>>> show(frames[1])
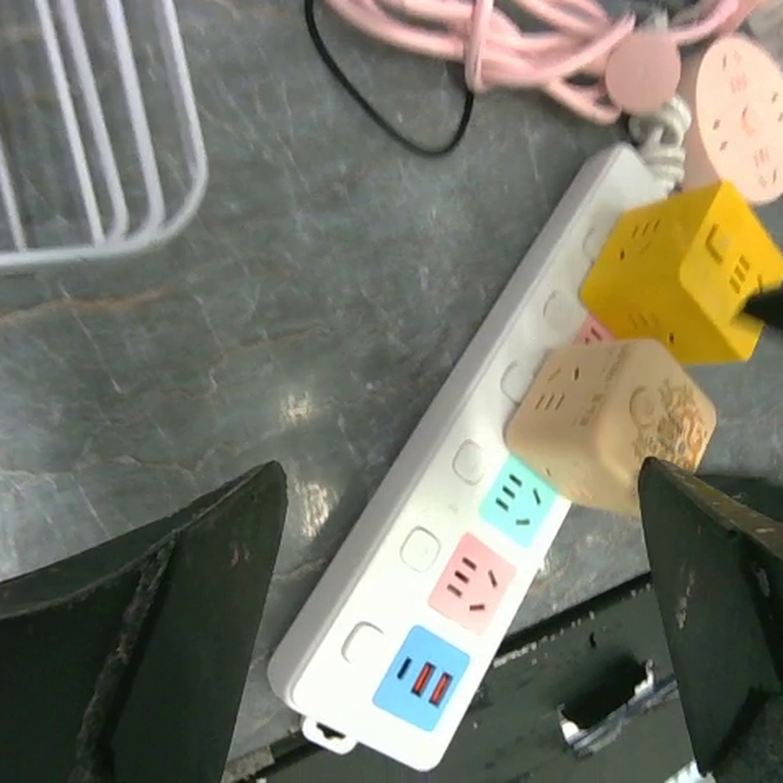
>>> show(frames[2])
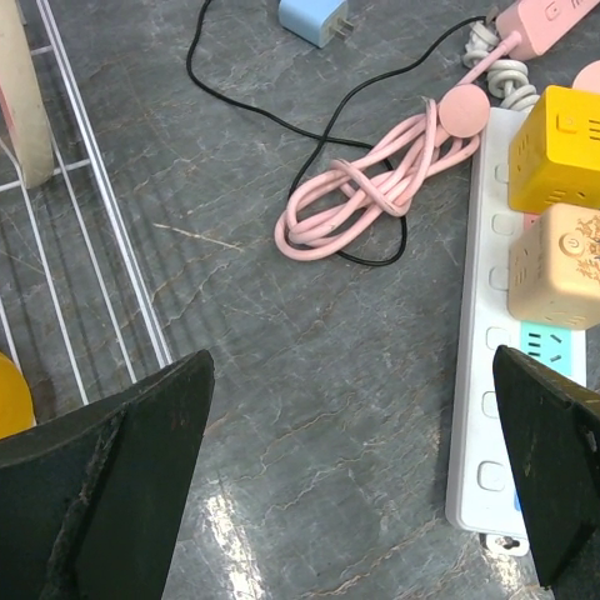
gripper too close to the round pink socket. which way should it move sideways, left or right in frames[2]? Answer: Left
